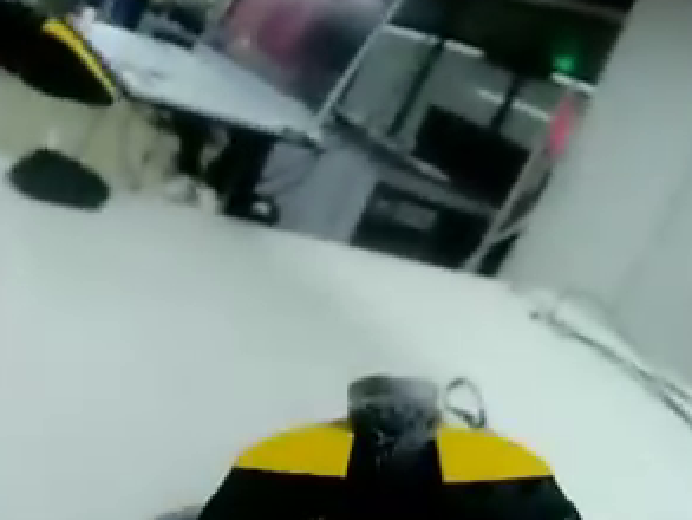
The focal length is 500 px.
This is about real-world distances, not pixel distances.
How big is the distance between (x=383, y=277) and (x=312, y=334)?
0.255 meters

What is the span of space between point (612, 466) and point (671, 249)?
7.979ft

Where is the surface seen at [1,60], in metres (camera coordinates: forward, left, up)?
(0.172, 0.156, 0.082)

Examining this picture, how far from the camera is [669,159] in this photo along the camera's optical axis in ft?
7.235

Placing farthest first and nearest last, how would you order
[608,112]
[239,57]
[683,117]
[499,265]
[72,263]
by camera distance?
1. [499,265]
2. [608,112]
3. [683,117]
4. [239,57]
5. [72,263]

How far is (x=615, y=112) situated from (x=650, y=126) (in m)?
0.234

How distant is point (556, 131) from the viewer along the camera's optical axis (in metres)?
2.579

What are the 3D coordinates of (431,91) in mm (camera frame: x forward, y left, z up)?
(4245, -755, 1498)

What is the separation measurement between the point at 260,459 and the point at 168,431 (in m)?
0.184

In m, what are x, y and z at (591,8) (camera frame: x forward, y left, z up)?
(3.135, -1.870, 1.877)

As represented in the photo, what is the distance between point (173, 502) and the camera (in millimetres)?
206

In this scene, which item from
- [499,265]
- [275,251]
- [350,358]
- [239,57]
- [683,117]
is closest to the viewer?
[350,358]

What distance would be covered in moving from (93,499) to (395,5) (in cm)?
57.0

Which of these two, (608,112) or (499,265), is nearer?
(608,112)

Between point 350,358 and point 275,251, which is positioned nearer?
point 350,358

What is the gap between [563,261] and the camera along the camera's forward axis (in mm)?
2593

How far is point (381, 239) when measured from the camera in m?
2.465

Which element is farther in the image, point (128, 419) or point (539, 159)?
point (539, 159)

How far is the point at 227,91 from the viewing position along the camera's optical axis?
23.07 inches

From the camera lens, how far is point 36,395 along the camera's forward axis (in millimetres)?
214

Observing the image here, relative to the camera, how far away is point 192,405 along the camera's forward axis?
27.7cm

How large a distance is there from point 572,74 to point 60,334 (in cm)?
381.4

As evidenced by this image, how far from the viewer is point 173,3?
12.121 ft
